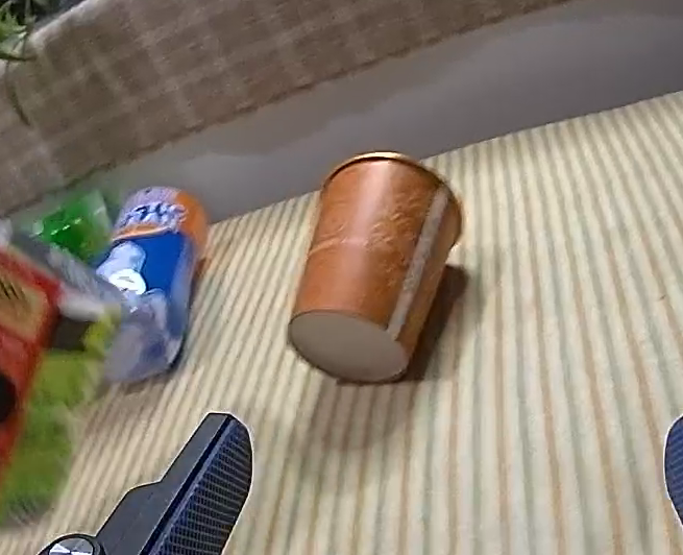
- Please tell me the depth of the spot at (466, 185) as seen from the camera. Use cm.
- 37.7 cm.
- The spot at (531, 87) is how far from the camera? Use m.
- 0.429 m.
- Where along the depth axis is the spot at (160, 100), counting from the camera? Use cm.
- 47.4 cm.
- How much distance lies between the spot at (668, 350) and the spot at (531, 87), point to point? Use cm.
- 26.7 cm.
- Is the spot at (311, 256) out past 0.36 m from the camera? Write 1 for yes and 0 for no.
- 0
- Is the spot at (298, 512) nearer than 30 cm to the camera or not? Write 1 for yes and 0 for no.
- 1
